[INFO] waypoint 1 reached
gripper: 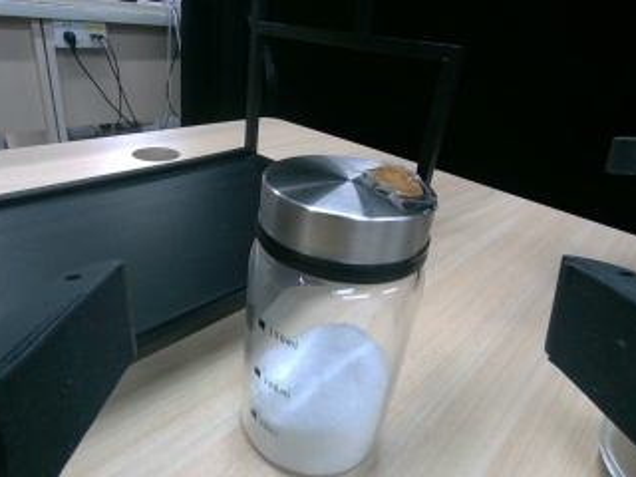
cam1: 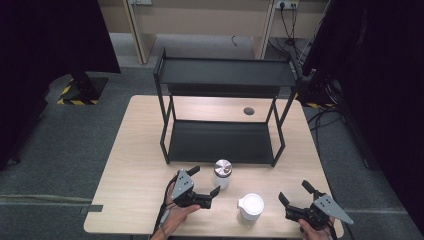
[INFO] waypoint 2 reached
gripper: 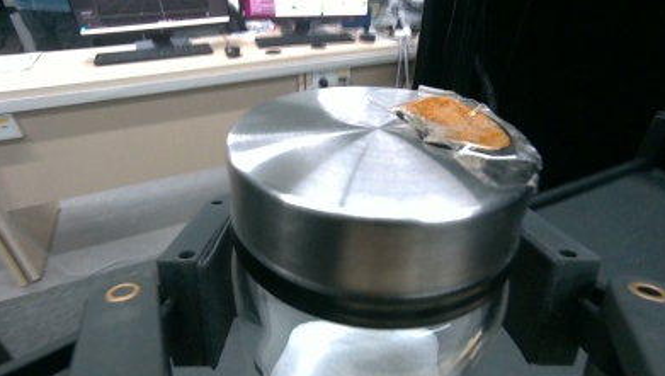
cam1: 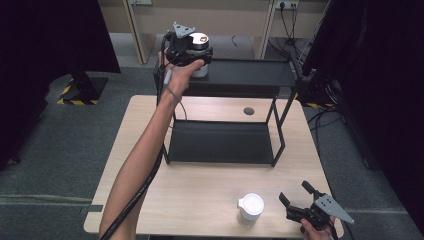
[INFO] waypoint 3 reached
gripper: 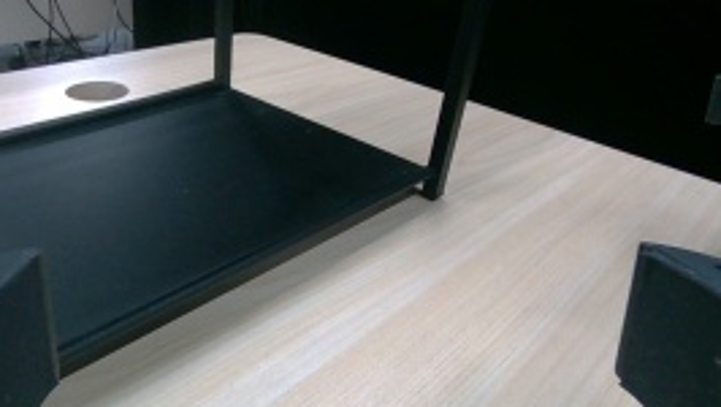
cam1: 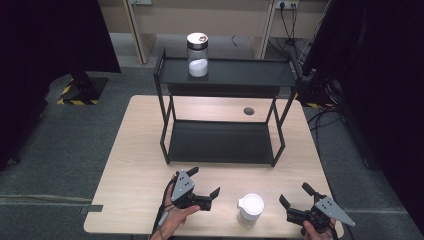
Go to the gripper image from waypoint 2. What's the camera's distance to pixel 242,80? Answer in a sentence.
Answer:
The picture puts pixel 242,80 at a depth of 1394 mm.
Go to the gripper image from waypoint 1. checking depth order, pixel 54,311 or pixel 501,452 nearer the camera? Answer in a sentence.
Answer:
Checking pixel 54,311 against pixel 501,452, the one with less depth is pixel 54,311.
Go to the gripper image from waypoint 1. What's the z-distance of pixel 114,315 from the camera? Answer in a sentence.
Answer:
From where the picture was taken, pixel 114,315 is about 81 mm away.
